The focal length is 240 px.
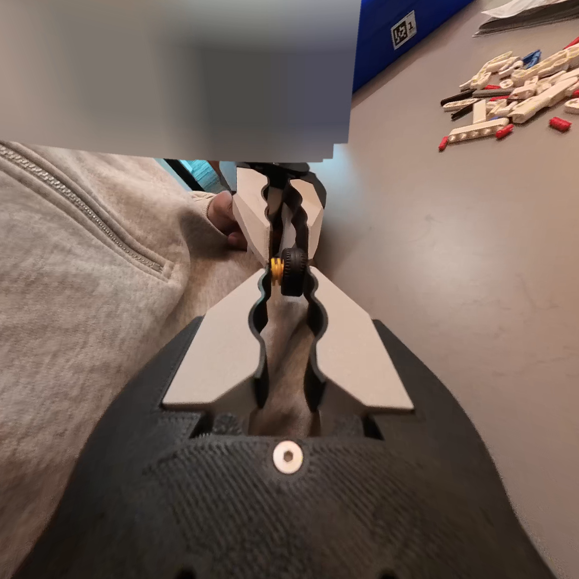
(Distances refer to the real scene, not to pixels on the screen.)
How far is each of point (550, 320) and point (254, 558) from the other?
139 millimetres

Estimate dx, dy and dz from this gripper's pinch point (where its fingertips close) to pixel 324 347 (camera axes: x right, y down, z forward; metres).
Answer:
(0.012, 0.034, -0.072)

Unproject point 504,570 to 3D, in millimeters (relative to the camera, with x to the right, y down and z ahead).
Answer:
(33, 43, 37)

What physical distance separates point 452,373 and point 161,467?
120 mm

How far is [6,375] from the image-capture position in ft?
0.268

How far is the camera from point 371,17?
1.246 ft

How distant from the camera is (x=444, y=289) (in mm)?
139

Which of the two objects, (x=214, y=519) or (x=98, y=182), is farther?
(x=98, y=182)

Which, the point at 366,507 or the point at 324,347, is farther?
the point at 324,347

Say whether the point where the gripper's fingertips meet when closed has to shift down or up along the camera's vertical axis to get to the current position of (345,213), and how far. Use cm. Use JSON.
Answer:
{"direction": "up", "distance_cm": 6.0}

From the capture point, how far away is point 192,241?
21.9cm

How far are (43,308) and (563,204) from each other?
0.831 feet

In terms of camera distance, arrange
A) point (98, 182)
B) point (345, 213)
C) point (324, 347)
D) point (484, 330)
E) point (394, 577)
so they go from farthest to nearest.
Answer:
1. point (345, 213)
2. point (98, 182)
3. point (484, 330)
4. point (324, 347)
5. point (394, 577)

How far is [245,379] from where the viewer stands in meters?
0.069

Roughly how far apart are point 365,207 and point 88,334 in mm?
219

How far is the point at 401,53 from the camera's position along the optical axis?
424 mm

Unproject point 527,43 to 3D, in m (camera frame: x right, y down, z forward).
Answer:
(0.236, -0.244, 0.241)

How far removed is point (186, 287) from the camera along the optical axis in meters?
0.191

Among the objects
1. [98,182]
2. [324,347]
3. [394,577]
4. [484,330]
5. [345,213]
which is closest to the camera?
[394,577]

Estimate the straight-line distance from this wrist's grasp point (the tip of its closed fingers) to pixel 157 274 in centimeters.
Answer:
8.4

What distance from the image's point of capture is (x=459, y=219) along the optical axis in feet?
0.529

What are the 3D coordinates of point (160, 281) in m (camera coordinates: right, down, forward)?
(-0.081, -0.005, 0.152)

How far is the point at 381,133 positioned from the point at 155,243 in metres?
0.288

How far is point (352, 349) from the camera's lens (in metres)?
0.079

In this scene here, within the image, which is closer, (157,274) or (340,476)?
(340,476)

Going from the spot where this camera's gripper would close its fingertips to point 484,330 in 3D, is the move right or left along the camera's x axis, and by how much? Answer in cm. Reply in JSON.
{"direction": "right", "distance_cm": 9.3}

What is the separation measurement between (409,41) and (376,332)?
1.884ft
